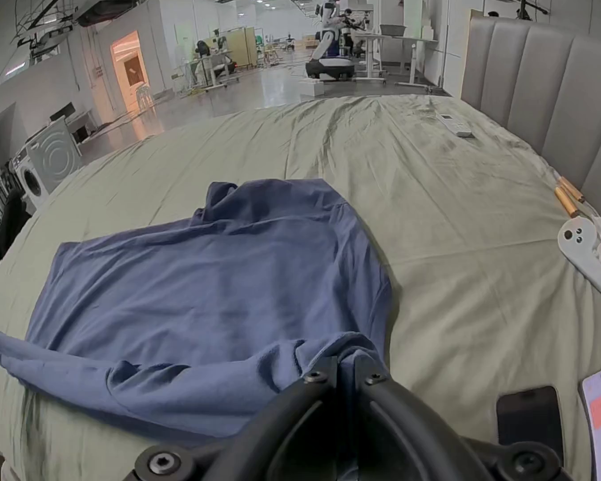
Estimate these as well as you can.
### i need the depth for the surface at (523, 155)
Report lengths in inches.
16.1

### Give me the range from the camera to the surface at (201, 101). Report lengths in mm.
3992

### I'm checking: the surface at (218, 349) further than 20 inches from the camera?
No

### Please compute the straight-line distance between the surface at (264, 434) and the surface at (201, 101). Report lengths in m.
5.050

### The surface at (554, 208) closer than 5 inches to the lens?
No

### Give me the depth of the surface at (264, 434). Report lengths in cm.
5.6

